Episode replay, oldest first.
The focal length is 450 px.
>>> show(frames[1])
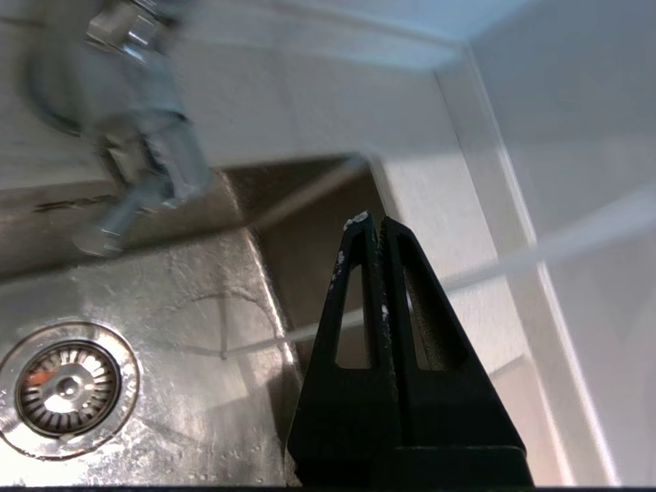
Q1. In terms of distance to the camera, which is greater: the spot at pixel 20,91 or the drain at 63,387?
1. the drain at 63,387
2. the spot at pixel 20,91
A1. 1.

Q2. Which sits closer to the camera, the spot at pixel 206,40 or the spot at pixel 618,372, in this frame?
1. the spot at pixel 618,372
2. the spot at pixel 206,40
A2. 2.

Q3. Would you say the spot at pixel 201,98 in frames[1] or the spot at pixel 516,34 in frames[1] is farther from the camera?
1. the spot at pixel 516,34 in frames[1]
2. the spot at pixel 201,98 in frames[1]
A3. 1.

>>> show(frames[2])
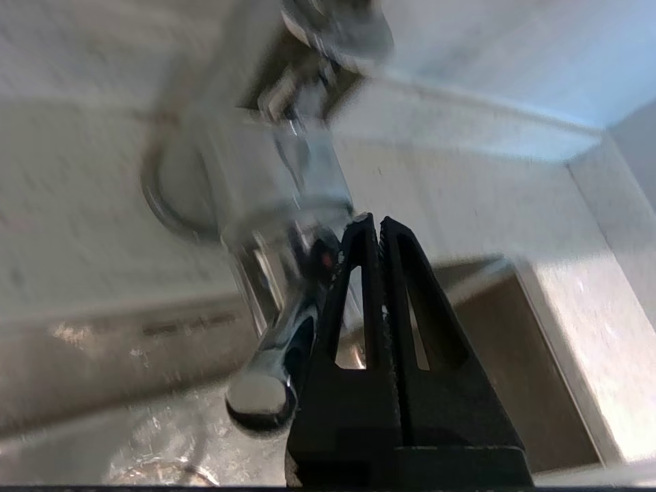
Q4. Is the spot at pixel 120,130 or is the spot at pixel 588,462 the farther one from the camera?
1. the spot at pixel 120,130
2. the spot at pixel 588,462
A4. 2.

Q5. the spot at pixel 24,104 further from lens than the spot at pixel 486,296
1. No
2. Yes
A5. 1.

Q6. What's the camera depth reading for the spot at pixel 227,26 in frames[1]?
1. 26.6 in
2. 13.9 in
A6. 2.

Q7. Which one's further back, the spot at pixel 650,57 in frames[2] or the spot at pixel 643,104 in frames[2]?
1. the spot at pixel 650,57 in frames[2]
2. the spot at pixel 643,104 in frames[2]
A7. 2.

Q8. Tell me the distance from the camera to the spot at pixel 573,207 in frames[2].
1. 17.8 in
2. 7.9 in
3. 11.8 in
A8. 1.

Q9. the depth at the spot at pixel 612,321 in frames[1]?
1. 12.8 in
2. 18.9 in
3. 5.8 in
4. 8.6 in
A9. 2.

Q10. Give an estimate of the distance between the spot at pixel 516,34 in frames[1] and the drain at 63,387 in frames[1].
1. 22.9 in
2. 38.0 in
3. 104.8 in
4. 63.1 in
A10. 1.

